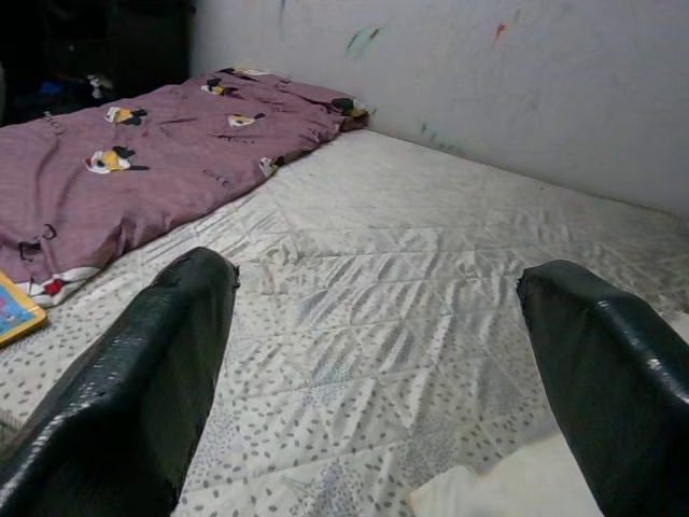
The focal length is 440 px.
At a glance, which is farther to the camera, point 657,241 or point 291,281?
point 657,241

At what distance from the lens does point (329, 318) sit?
69.3 centimetres

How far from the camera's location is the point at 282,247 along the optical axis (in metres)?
0.84

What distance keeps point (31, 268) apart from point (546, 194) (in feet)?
4.12

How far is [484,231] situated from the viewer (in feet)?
3.40

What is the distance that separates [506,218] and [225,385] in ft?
2.74

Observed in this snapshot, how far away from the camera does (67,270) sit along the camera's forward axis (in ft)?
2.16

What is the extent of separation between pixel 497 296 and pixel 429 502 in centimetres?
44.7

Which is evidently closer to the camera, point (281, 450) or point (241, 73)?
point (281, 450)

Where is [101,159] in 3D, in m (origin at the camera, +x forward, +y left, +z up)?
(0.987, 0.537, 0.208)

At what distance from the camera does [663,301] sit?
2.949 ft

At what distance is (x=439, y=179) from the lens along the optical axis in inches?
50.17

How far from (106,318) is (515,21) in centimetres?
129.4

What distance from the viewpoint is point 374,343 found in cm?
66.2

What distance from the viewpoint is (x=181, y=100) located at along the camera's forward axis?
1393 mm

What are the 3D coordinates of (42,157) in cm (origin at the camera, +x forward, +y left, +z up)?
(95.3, 64.5, 20.5)

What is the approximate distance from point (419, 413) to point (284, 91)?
4.161 ft

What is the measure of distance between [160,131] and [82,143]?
0.644 feet

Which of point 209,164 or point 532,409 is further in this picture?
point 209,164

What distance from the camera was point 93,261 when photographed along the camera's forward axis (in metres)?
0.68

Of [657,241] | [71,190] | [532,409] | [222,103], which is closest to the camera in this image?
[532,409]

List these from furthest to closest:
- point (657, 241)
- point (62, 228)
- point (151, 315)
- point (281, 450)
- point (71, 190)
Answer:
point (657, 241)
point (71, 190)
point (62, 228)
point (281, 450)
point (151, 315)

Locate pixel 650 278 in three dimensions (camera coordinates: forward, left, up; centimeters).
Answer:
(97.5, -67.7, -5.5)
